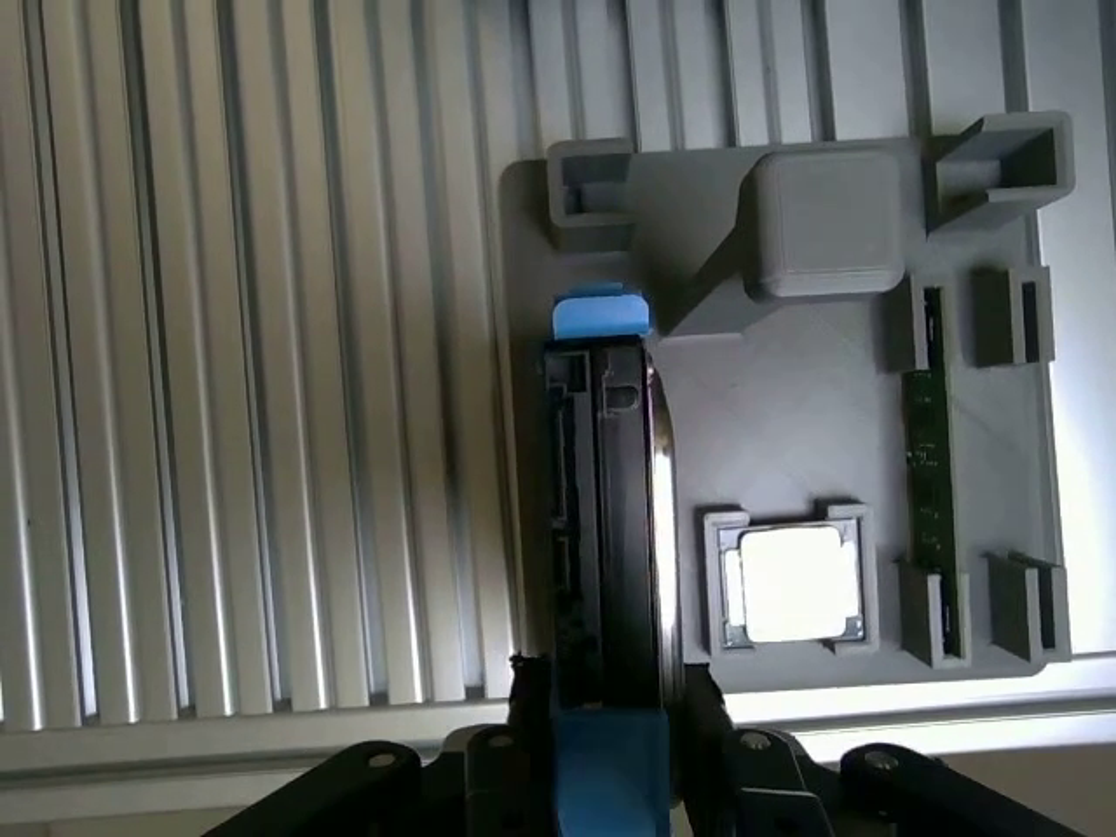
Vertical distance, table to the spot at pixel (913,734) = 0.0 inches
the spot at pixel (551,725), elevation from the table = 6.5 inches
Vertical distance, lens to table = 10.9 inches
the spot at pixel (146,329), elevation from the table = 0.0 inches
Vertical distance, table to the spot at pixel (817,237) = 5.7 inches
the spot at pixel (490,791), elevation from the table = 7.5 inches
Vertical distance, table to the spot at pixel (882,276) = 5.7 inches
